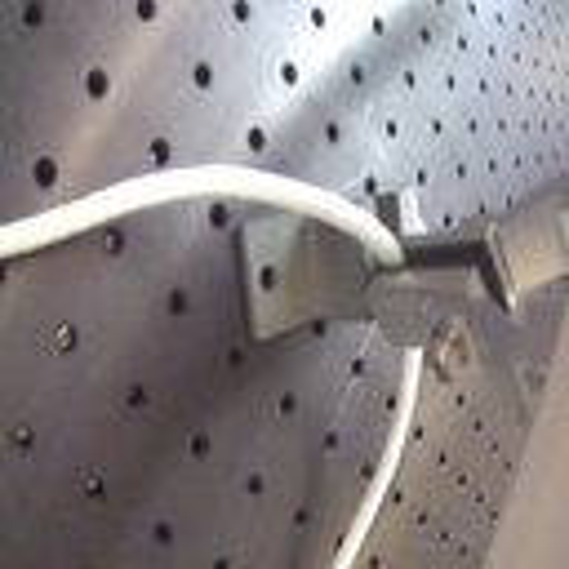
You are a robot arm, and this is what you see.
**How far away does pixel column 273, row 415 sit from the point where this was shot? Measure in centimetres. Tell me briefly.**
That's 15.7 cm.

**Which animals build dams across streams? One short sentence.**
Beavers build dams across streams.

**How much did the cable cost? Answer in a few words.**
Can't tell from the photo.

**Find the depth of the point @ column 300, row 277. Measure in centimetres. Tell me briefly.**
About 15.8 cm from the camera.

**In the actual world, the point @ column 300, row 277 is how far from pixel column 331, row 242? Measure in centimetres. Tell me briefly.**
Close to 1.4 cm.

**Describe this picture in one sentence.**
A white cable runs by a grey metal bracket in front of a metal surface dotted with rows of small holes.

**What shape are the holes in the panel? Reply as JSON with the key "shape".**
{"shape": "round"}

